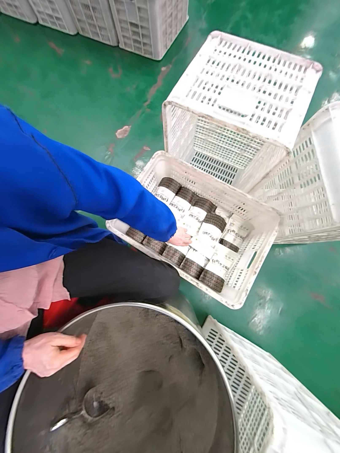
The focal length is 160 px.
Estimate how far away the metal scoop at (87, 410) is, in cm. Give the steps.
Opposite edges: (50, 431), (95, 387)
Physical size ~ 20.3 cm
Size in the image = sqrt((95 - 50)**2 + (431 - 387)**2) = 63 px
Distance from the camera = focal length * physical size / size in the image = 160 * 20.3 / 63 = 51.6 cm
